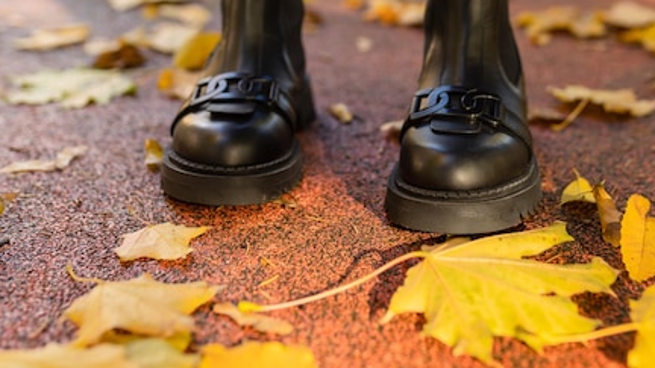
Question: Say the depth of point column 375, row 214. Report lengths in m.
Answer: 0.925 meters from the camera.

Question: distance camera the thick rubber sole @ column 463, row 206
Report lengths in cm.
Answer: Maybe 87.2 centimeters.

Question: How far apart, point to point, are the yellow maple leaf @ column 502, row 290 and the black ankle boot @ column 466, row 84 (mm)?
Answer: The distance is about 207 millimeters.

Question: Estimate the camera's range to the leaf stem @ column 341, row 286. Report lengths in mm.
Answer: Estimated at 814 millimeters.

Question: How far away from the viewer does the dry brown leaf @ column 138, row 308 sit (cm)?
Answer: The depth is 76.7 centimeters.

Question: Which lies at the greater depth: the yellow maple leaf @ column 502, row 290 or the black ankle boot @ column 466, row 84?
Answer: I'd go with the black ankle boot.

